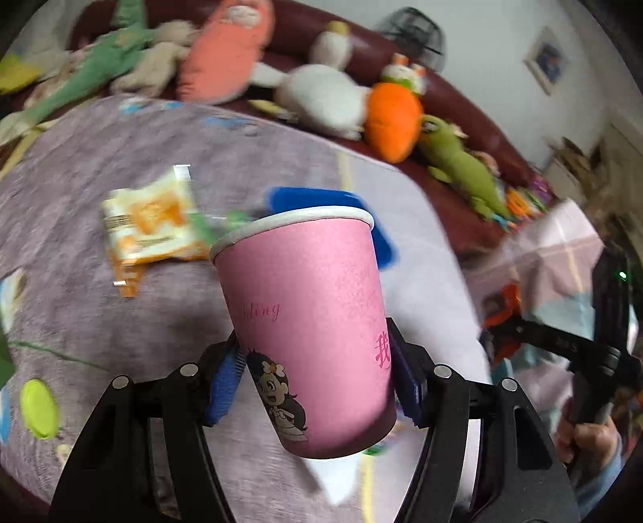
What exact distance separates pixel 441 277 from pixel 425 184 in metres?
0.580

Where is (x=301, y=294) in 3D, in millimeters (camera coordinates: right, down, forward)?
(-4, 10, 72)

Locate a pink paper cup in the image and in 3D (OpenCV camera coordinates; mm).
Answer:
(309,317), at (-2, 17, 72)

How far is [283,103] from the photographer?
1.978 feet

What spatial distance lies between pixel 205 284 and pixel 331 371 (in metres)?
0.202

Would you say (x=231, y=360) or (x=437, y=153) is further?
(x=437, y=153)

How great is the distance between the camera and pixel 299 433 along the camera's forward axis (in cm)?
7.4

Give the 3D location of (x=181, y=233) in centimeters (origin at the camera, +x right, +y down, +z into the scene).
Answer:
(-12.9, -2.8, 21.5)

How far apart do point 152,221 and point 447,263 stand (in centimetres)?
49.2

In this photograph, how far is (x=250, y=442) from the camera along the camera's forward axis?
0.536 ft

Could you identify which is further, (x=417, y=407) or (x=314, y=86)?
(x=314, y=86)

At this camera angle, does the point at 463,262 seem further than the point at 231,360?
Yes

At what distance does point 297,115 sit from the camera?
1.937 feet

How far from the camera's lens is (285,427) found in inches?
3.04

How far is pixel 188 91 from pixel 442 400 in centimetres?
83.8

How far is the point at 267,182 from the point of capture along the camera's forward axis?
14.44 inches

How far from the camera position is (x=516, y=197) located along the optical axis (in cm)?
116.5

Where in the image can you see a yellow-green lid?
[38, 408]

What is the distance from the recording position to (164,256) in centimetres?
19.7
